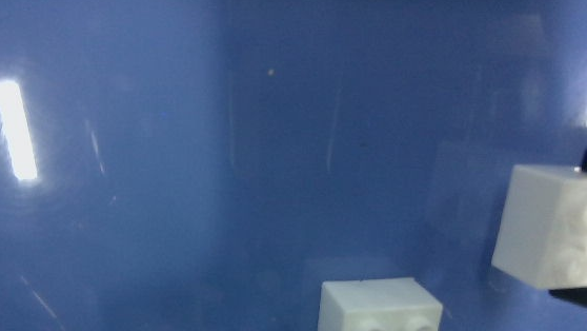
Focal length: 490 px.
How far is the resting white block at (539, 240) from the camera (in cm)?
14.1
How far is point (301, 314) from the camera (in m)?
0.162
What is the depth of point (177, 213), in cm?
14.1
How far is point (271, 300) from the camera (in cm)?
15.7
